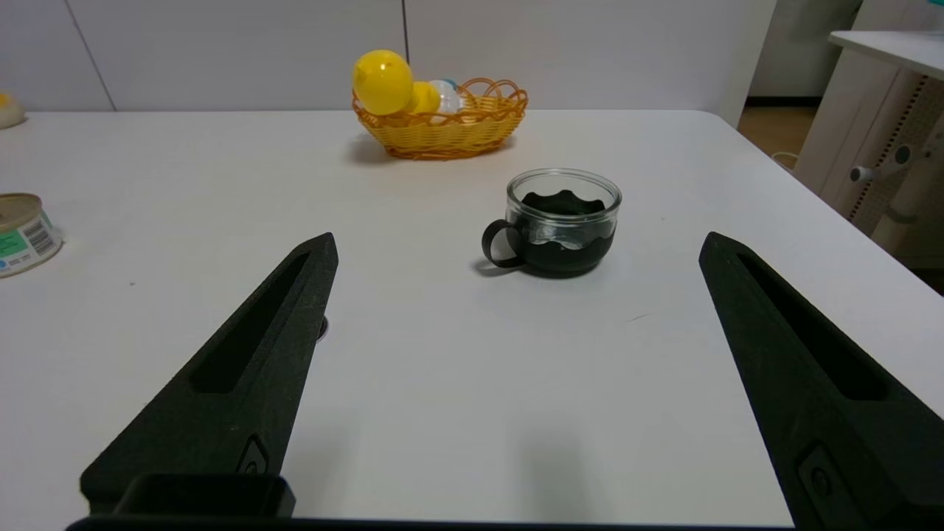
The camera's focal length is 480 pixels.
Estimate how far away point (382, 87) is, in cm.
43.1
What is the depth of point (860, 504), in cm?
6.5
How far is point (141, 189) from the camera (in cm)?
44.9
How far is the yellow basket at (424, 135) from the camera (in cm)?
48.3
